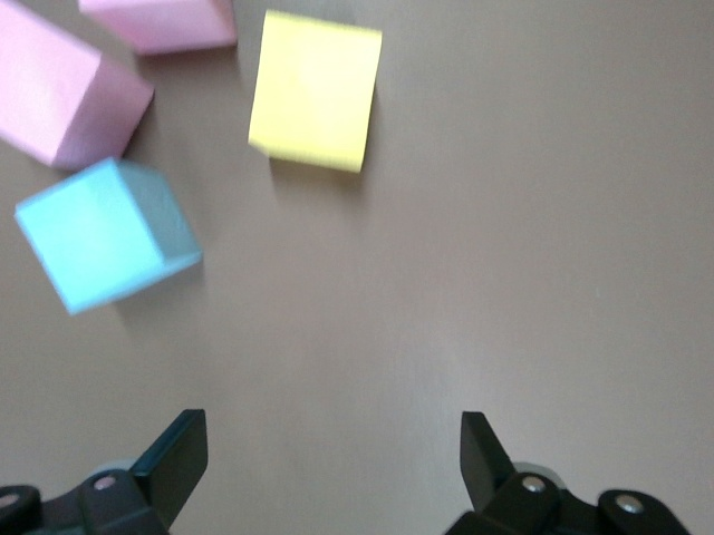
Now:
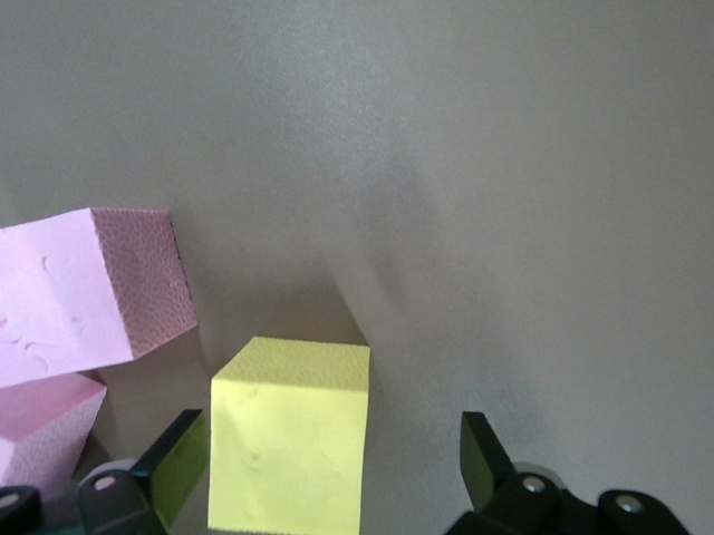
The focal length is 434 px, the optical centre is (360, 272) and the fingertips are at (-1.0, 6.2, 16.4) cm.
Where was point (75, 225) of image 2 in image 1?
out of view
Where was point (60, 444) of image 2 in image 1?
[119, 109]
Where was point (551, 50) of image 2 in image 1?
out of view
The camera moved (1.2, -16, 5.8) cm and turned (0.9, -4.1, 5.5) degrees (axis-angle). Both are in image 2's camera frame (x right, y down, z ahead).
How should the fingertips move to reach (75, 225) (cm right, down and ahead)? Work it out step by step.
Same point in image 1: out of view, so can't triangulate
Estimated depth ≈ 15.9 cm
Right of the camera ≈ -10.6 cm
Down from the camera ≈ -1.7 cm
From the fingertips = (right, down, depth) − fingertips = (-10.6, -1.7, 15.9) − (-1.0, 6.2, 16.4) = (-9.6, -7.9, -0.5) cm
Between the fingers? no
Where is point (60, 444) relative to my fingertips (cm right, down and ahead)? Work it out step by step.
Same point in image 1: (119, 109)
Lens distortion: small
With the camera's turn undone = (119, 109) rotated by (-0.9, 4.1, -5.5) degrees = (146, 144)
Shift in y = 144 − 444 = -300 px
Pixels from centre = 144 − 272 = -128 px
Depth = (focal length × move down − pixels from centre × move ahead) / shift = (434 × (-16) − (-128) × 5.8) / (-300) = (-6944 − (-742.4)) / (-300) = -6201.6 / (-300) = 20.7 cm
Right of the camera ≈ -14.5 cm
Down from the camera ≈ 8.3 cm
From the fingertips = (right, down, depth) − fingertips = (-14.5, 8.3, 20.7) − (-1.0, 6.2, 16.4) = (-13.5, 2.1, 4.3) cm
Between the fingers? no
